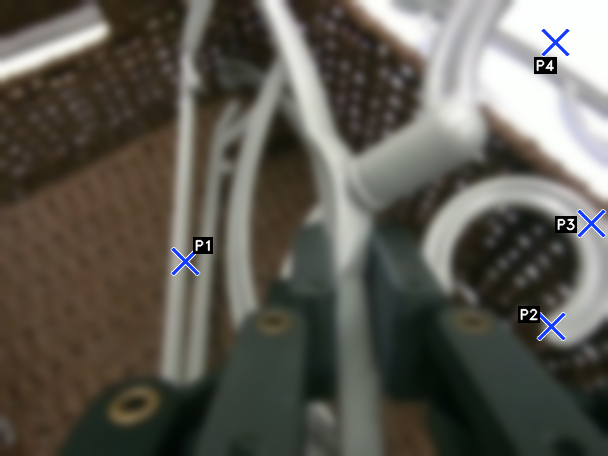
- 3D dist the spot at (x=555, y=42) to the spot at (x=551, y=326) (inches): 13.4
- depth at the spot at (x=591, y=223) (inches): 5.3
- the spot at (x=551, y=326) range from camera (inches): 5.3
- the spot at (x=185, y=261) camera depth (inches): 9.6
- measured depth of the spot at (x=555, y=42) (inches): 14.5
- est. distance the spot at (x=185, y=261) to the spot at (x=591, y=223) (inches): 7.9
